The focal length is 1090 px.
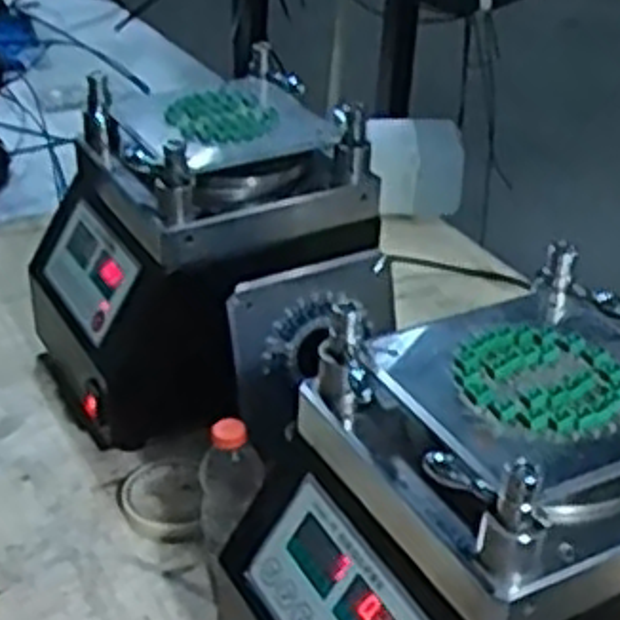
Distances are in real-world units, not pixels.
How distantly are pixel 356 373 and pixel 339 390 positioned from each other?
0.127 feet

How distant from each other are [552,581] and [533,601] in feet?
0.050

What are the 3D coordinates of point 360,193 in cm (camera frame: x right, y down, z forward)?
(4.6, -10.6, 100.0)

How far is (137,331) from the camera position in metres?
0.974

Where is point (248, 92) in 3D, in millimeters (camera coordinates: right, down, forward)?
(-61, -214, 1080)

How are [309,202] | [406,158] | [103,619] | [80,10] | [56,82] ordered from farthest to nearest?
[80,10] > [56,82] > [406,158] > [309,202] > [103,619]

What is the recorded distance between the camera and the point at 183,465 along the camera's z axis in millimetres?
998

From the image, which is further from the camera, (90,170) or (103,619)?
(90,170)

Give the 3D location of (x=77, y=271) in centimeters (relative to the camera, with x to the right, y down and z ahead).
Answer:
(-23.1, -3.9, 107.6)

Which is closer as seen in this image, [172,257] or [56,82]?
[172,257]

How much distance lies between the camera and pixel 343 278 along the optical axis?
102.3 cm

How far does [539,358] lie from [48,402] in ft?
1.939

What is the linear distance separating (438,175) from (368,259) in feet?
1.631

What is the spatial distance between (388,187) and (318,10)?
392 millimetres

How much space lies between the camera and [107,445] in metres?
1.031

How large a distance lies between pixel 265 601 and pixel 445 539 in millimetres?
167

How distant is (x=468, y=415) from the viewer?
0.636m

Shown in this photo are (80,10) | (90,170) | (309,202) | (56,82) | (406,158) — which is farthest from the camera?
(80,10)

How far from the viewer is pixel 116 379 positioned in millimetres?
997

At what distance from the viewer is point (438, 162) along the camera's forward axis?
1488 mm

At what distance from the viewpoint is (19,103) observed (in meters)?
1.654

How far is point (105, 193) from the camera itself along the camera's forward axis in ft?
3.473

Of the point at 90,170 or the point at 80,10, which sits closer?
the point at 90,170
